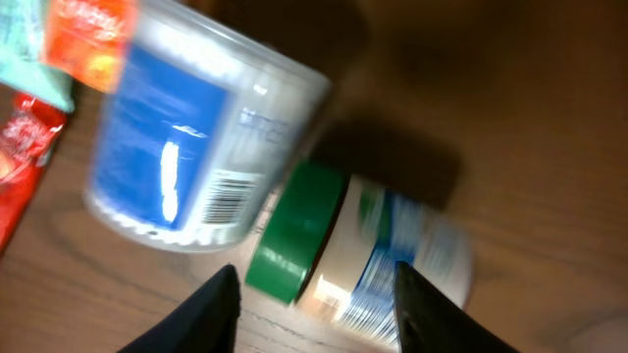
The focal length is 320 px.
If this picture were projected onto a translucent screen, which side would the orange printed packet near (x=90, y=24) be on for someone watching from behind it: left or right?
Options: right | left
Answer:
right
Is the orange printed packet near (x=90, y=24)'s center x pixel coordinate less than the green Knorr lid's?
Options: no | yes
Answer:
yes
